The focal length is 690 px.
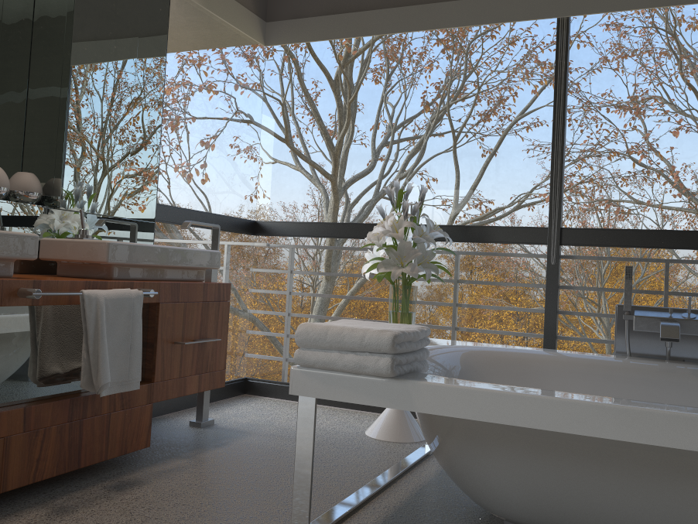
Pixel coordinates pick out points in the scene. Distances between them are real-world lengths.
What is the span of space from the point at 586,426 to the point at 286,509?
3.47 ft

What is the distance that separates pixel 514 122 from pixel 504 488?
44.5ft

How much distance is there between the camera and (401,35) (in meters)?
18.7

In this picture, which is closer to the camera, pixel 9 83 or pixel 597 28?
pixel 9 83

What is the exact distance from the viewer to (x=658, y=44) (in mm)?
5315

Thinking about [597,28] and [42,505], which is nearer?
[42,505]

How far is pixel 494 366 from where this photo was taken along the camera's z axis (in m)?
2.85

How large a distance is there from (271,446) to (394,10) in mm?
2507

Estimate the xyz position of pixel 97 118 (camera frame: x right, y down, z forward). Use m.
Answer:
(-1.10, -0.63, 2.97)

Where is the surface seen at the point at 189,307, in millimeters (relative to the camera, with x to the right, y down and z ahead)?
(-680, 194, 2916)

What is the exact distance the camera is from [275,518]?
218 cm

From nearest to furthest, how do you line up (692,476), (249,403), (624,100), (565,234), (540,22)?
(692,476) → (565,234) → (249,403) → (624,100) → (540,22)

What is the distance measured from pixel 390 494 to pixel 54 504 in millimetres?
1127

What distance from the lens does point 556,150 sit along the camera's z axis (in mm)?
3571

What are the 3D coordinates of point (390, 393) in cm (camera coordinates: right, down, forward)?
(11, 36, 188)

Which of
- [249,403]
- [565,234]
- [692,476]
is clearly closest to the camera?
[692,476]

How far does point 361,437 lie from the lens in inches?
131

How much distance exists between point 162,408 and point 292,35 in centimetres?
233

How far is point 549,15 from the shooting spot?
3.59m

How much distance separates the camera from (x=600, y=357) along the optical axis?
9.15 ft

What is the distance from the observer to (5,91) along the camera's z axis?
281cm

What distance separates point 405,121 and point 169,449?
56.9ft

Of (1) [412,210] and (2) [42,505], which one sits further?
(1) [412,210]
